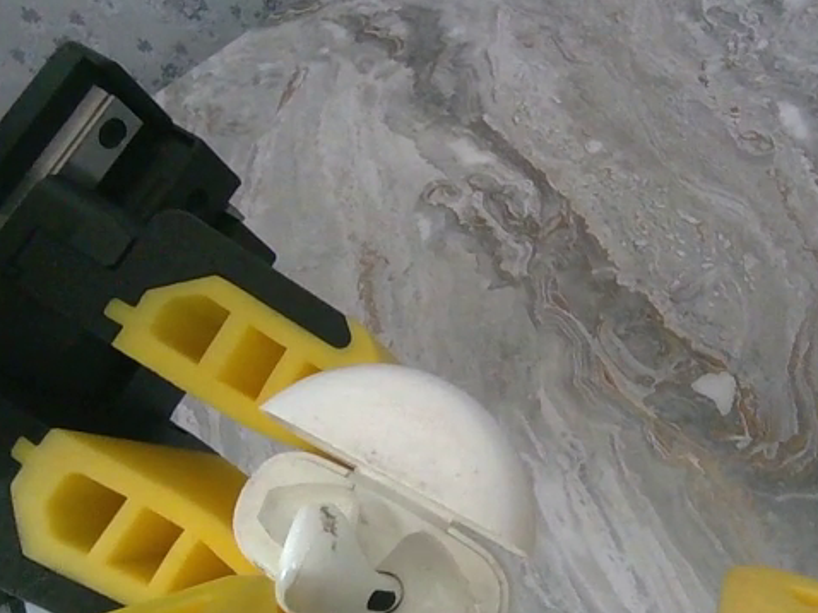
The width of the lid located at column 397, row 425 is 1.7 centimetres.
